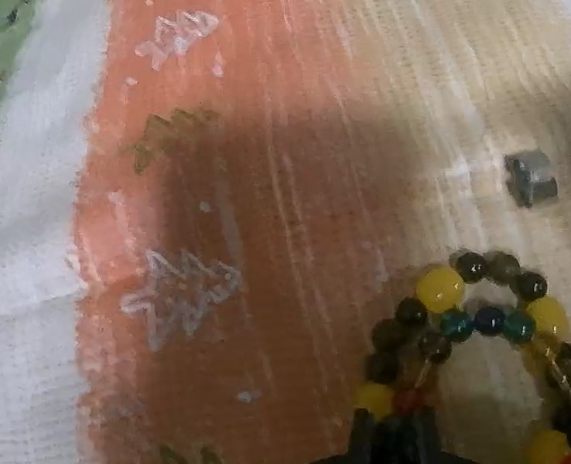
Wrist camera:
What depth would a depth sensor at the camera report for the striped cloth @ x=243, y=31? From where the picture was taken, the striped cloth @ x=243, y=31 is about 20.1 cm away.
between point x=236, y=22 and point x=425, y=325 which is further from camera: Comparing how far point x=236, y=22 and point x=425, y=325 are from the camera, the farther is point x=236, y=22.
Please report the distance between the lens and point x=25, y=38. By my estimate, point x=25, y=38 is 26.2 cm from the camera.
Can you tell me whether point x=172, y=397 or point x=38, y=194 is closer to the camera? The nearer to the camera, of point x=172, y=397 and point x=38, y=194, is point x=172, y=397.
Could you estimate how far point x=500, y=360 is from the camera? By my estimate, point x=500, y=360 is 12.0 cm from the camera.
